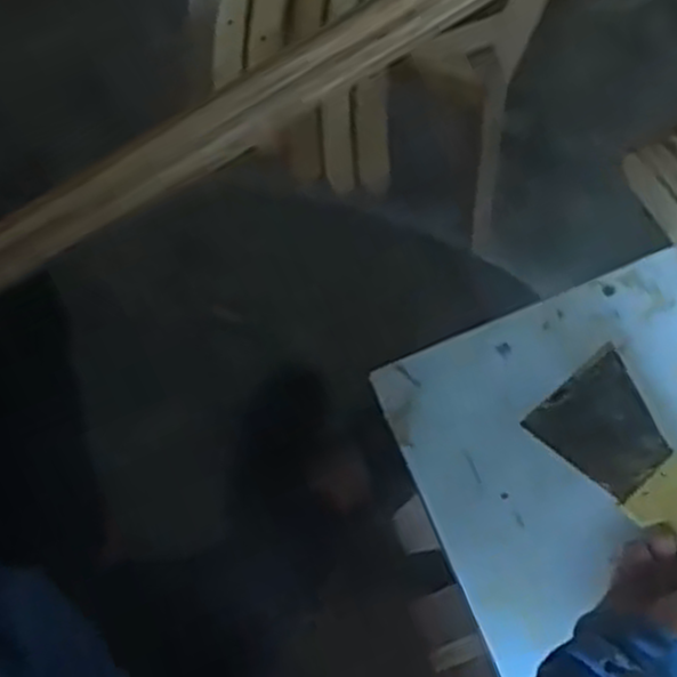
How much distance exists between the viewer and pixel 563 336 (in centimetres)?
65.8

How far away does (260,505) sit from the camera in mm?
1248

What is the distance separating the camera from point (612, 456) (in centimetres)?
58.2

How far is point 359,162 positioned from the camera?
3.554 ft

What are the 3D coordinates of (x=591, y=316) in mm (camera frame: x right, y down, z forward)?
(192, -16, 664)

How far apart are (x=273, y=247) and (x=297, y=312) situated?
0.395 ft

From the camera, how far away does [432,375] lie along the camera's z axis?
2.111 ft

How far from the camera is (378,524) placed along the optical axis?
1206 mm

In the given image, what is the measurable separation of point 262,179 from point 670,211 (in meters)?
0.923

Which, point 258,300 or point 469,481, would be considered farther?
point 258,300

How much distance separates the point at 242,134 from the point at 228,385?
1157 mm

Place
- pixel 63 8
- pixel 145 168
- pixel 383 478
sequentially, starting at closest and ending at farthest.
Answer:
1. pixel 145 168
2. pixel 383 478
3. pixel 63 8

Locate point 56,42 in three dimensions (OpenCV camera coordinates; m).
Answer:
(-0.579, -0.607, 1.806)

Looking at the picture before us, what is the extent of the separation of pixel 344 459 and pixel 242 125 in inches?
36.39

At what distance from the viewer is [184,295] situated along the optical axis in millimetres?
1517

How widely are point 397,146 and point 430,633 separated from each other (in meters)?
0.883

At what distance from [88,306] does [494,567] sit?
40.70 inches

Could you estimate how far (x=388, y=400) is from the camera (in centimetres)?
64.0

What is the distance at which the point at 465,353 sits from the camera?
64.9 centimetres

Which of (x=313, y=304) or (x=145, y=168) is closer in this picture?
(x=145, y=168)

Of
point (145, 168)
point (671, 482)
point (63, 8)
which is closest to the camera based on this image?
point (145, 168)

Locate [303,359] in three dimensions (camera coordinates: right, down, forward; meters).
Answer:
(-0.062, 0.036, 1.520)

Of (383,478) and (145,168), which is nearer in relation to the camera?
(145,168)
